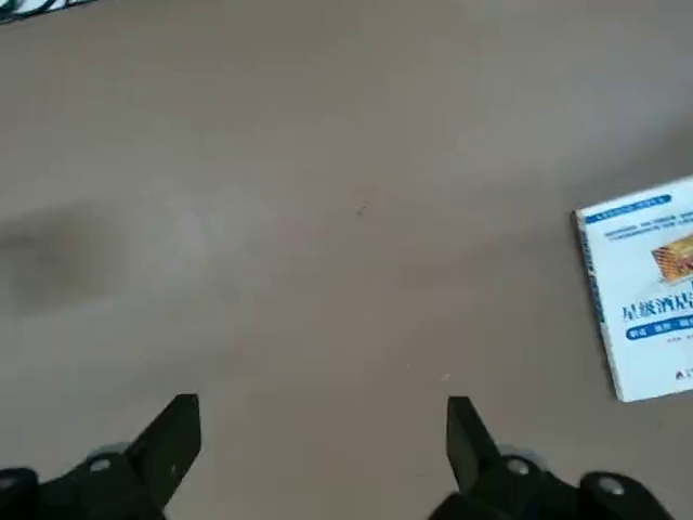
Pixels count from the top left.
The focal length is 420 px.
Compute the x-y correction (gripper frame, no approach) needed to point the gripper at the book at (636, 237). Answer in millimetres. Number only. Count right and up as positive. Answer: [+317, +43]
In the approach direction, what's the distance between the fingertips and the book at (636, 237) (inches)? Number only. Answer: 12.3
